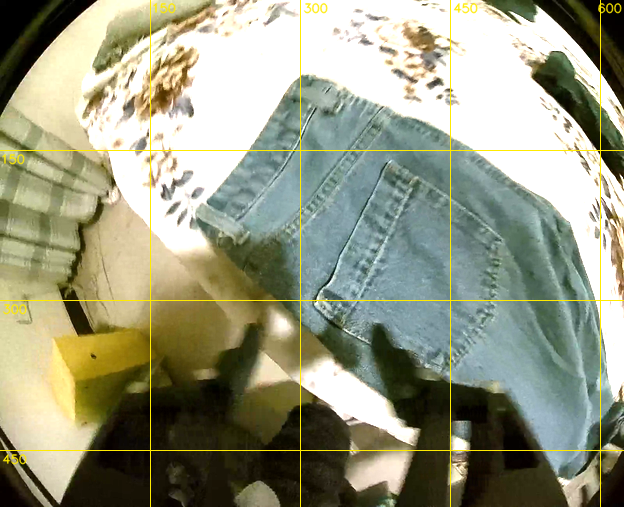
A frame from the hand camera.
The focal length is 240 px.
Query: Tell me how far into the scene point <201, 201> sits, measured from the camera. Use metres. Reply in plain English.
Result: 0.156 m.
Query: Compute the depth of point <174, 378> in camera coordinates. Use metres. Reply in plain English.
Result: Roughly 0.601 m.
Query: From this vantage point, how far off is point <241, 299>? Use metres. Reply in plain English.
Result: 0.150 m from the camera.
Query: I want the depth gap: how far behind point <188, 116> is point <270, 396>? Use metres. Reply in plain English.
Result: My estimate is 0.381 m.
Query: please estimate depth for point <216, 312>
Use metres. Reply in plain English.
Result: The depth is 0.605 m.
